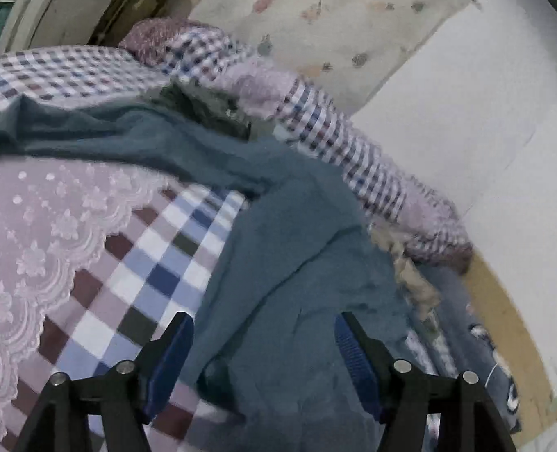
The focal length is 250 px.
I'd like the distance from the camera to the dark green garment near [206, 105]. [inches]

Depth: 17.2 in.

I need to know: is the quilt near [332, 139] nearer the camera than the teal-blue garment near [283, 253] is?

nope

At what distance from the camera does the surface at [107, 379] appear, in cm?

Its depth is about 5.4 cm.

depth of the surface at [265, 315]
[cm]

About 23.5 cm.

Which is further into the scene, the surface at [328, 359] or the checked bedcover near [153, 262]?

The surface at [328, 359] is the farther one.

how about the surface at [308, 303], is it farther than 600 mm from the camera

nope

